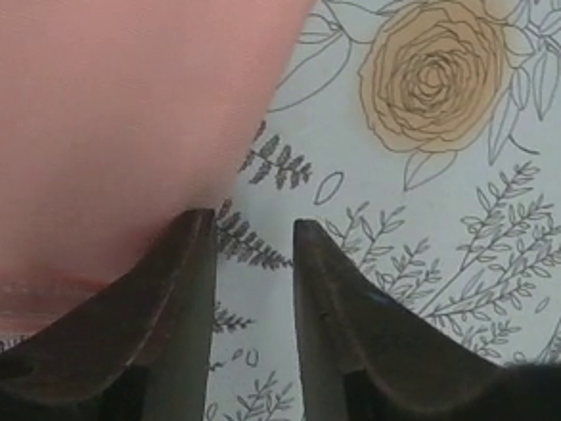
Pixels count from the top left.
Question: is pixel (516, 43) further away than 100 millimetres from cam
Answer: Yes.

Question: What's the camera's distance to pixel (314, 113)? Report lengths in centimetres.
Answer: Estimated at 16.5 centimetres.

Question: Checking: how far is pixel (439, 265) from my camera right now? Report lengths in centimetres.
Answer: That's 19.8 centimetres.

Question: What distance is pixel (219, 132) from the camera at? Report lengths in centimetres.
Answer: 14.5 centimetres.

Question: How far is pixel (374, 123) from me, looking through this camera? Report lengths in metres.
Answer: Approximately 0.172 metres.

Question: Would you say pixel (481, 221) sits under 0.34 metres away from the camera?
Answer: Yes.

